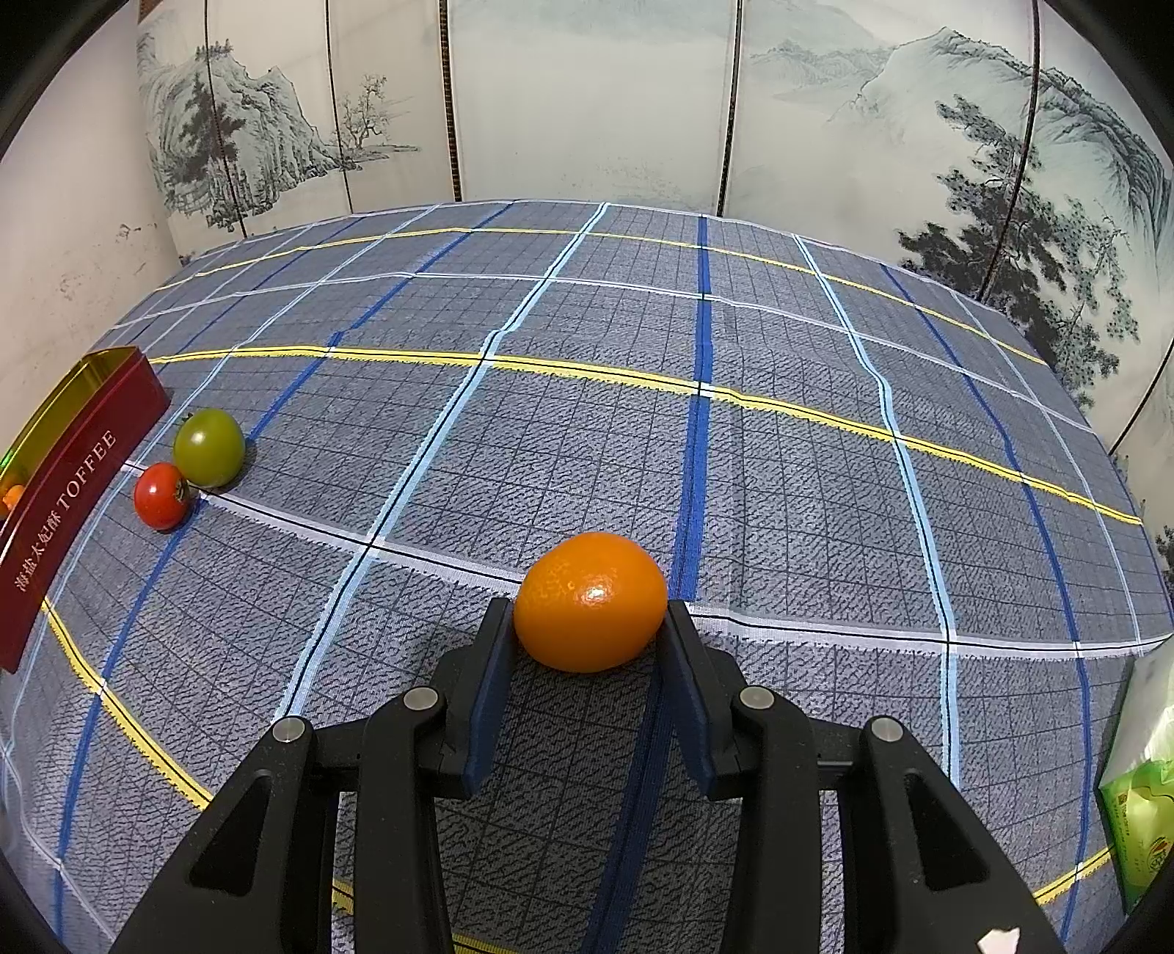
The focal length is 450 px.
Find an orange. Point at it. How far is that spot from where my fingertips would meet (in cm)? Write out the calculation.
Where the fingertips would meet: pixel (587, 622), depth ~ 12.9 cm
Orange: pixel (593, 601), depth ~ 9.9 cm
Forward = object depth - fingertip depth = 9.9 - 12.9 = -3.0 cm
Right of the fingertips ~ 0.1 cm
Down from the fingertips ~ -1.3 cm
Total distance = sqrt(forward**2 + right**2 + down**2) = sqrt((-3.0)**2 + 0.1**2 + (-1.3)**2) = 3.3 cm
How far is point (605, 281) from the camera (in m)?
0.27
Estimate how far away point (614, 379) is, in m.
0.20
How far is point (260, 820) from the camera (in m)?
0.04
